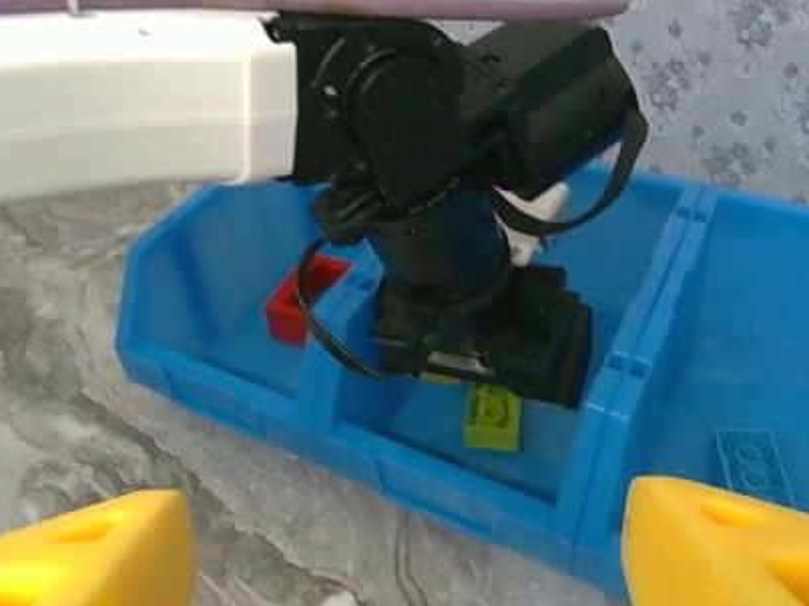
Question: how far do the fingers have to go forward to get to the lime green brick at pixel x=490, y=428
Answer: Along where the gripper points, the separation between its tips and the lime green brick at pixel x=490, y=428 is 0.298 m.

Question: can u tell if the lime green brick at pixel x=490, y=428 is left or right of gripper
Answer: From the hand's current position, the lime green brick at pixel x=490, y=428 is to the right.

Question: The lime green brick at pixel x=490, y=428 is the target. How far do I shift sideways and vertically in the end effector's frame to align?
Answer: The sideways and vertical offset from the gripper's axis to the lime green brick at pixel x=490, y=428 is 0.055 m to the right and 0.235 m down.

